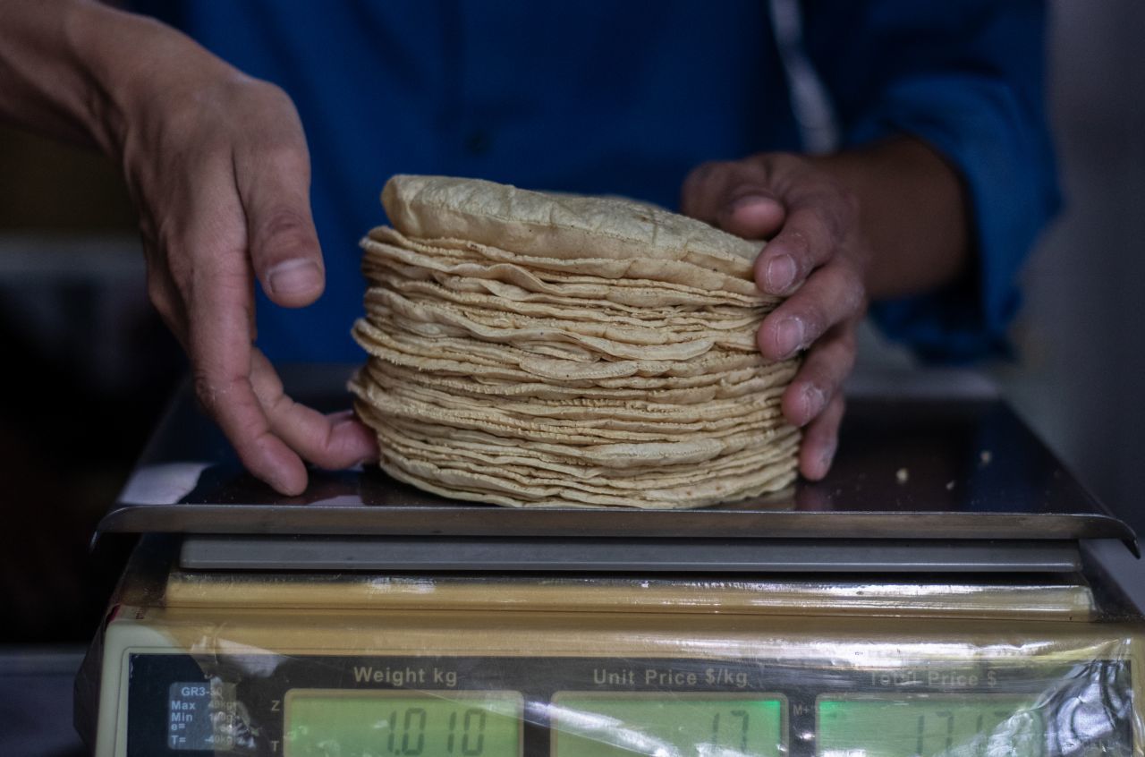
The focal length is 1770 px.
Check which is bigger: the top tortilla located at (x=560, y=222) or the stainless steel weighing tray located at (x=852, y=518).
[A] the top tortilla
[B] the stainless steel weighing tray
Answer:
[B]
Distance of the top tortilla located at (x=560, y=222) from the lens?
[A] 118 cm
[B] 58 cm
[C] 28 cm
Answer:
[B]
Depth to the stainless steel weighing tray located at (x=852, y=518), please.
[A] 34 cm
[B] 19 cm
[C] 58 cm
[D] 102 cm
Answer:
[C]
